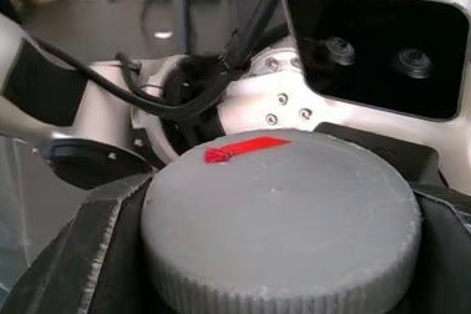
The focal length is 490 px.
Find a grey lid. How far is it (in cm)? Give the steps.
Position in the image: (282, 244)
Endpoints: (143, 236), (418, 236)
Size in pixels = 418 - 143 = 275 px
Actual size ≈ 4.4 cm
Depth = focal length * actual size / size in pixels = 490 * 4.4 / 275 = 7.8 cm
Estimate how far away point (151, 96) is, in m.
0.25
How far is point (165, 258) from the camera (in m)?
0.07
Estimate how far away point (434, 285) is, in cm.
7.9
